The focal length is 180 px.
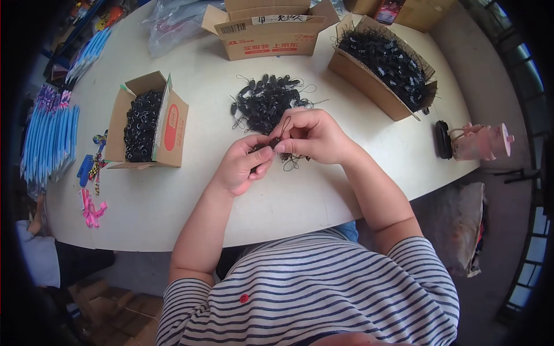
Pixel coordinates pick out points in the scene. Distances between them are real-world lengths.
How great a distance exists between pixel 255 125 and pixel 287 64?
17.0 centimetres

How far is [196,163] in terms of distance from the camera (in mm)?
343

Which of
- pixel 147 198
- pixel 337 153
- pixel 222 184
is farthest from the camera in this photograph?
pixel 147 198

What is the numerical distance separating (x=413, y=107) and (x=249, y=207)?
1.286 ft

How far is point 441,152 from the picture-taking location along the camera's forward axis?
0.34m

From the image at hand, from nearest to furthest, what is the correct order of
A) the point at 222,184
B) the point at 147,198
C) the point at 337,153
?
the point at 337,153 < the point at 222,184 < the point at 147,198

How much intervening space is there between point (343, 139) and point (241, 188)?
180mm

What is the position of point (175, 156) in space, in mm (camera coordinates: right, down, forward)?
(-221, -37, 312)

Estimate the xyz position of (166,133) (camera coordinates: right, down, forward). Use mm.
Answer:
(-215, -76, 267)

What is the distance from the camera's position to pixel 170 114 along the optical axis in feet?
0.90

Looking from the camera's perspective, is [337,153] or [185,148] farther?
[185,148]

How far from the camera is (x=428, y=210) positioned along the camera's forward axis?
512mm

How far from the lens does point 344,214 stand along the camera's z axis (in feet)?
1.14

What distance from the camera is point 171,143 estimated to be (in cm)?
28.9

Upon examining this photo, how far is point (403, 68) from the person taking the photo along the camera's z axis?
0.24 m

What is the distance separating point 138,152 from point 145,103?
0.09 m

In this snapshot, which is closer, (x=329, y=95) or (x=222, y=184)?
(x=222, y=184)

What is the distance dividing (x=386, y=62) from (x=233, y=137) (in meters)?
0.34

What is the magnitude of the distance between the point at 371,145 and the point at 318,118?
0.20 metres

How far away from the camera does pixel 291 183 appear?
34.7 centimetres

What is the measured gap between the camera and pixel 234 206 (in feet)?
1.12

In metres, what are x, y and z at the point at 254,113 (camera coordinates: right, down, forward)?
(-0.061, -0.122, 0.339)

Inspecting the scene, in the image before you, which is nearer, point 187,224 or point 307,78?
point 187,224
